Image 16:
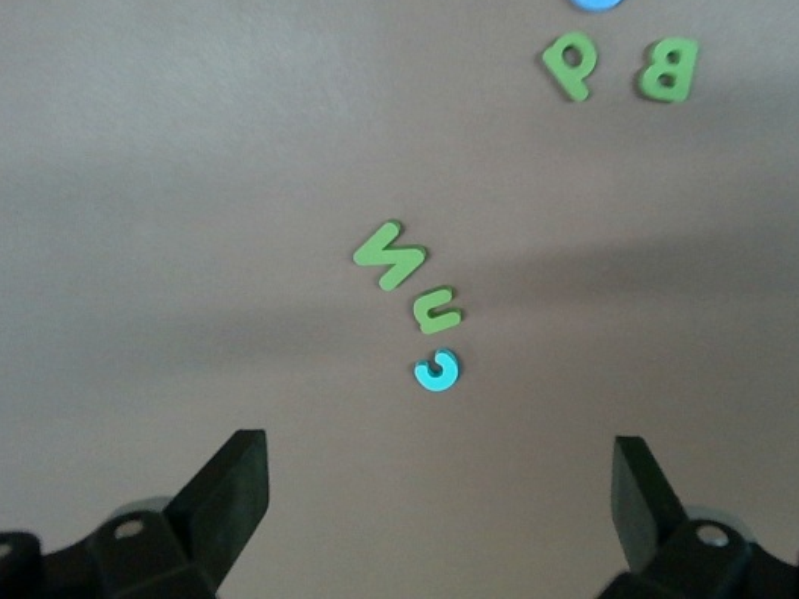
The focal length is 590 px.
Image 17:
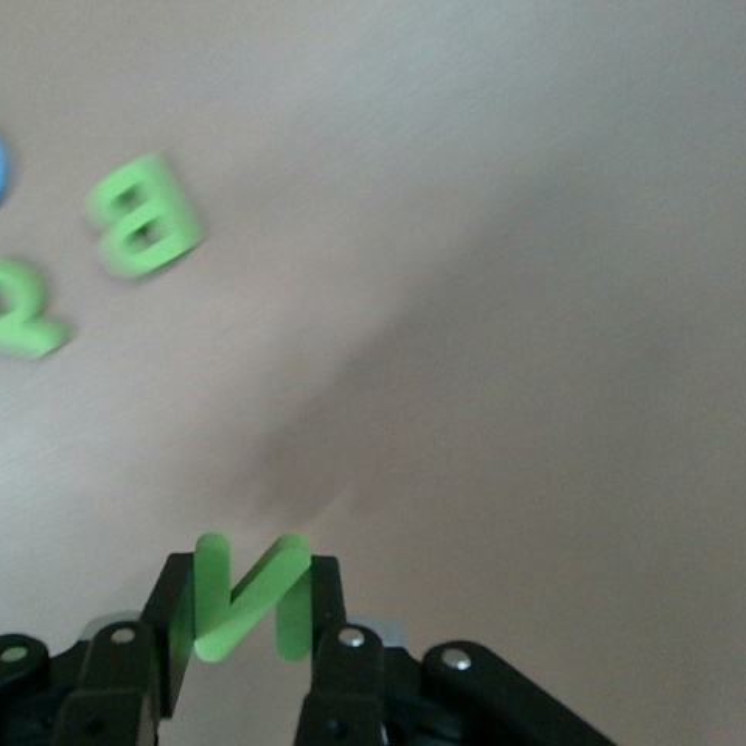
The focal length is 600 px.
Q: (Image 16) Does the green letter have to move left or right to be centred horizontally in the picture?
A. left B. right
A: A
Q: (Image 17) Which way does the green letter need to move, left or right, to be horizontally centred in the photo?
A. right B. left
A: A
